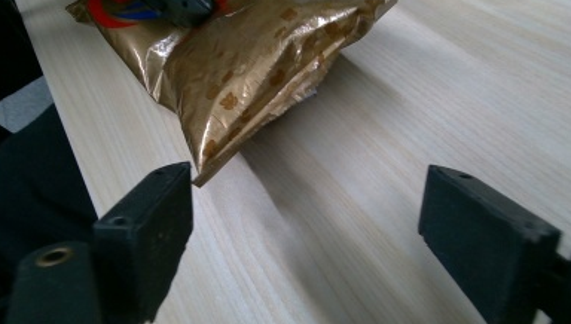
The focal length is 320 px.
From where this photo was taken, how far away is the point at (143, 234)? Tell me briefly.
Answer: Along the camera's viewing axis, the point at (143, 234) is 0.062 metres out.
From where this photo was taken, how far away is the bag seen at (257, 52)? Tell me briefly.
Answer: Along the camera's viewing axis, the bag seen at (257, 52) is 0.126 metres out.
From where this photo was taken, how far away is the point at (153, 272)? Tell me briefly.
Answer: Along the camera's viewing axis, the point at (153, 272) is 0.066 metres out.
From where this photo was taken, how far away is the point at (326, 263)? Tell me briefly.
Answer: Along the camera's viewing axis, the point at (326, 263) is 0.123 metres out.
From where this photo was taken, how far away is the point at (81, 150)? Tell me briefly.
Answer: Along the camera's viewing axis, the point at (81, 150) is 0.194 metres out.
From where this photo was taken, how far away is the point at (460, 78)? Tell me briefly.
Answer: Along the camera's viewing axis, the point at (460, 78) is 0.129 metres out.
